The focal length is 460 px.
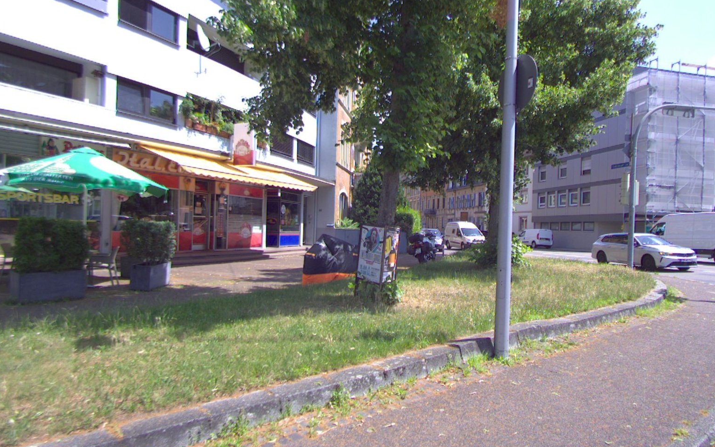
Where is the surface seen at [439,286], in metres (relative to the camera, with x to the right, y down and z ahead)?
(1.55, 1.14, 8.60)

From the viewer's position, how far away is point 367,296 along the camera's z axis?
7.09m

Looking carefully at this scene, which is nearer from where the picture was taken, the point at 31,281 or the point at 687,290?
the point at 31,281

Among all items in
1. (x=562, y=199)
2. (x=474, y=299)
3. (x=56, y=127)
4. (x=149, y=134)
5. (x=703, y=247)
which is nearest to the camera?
(x=474, y=299)

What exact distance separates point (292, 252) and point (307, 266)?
34.4 ft

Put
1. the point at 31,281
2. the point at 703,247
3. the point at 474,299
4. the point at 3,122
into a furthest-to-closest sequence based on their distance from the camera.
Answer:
the point at 703,247
the point at 3,122
the point at 31,281
the point at 474,299

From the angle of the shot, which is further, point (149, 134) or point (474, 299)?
point (149, 134)

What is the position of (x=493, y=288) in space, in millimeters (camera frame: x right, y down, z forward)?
(2574, 1184, 8612)

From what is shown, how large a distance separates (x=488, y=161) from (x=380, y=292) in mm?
4855

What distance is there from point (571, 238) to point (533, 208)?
24.4 feet

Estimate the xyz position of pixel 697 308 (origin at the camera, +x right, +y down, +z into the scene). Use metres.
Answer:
(6.13, 1.47, 8.03)

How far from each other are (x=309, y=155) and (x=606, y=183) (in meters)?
27.7

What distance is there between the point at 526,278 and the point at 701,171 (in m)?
34.5

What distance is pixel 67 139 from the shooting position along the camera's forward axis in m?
12.2

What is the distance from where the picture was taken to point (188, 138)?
53.8ft

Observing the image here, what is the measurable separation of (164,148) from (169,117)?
6.37ft

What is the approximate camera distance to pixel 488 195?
1317 centimetres

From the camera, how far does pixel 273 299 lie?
6998 millimetres

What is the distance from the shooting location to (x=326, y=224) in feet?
82.4

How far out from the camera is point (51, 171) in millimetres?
8838

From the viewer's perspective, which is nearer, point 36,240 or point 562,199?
point 36,240

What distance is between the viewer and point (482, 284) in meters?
9.04

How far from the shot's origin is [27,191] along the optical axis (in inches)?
485
